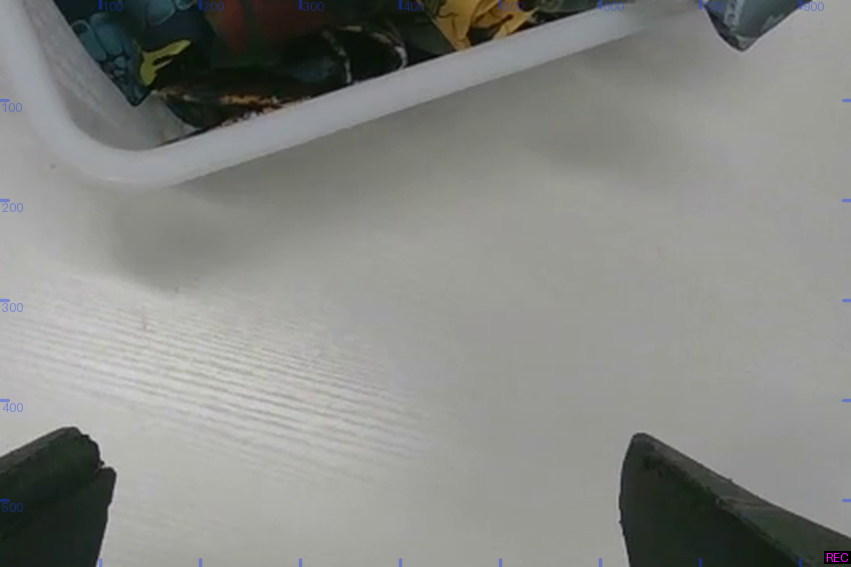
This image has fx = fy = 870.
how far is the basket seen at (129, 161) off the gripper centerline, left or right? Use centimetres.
left by 8.2 centimeters
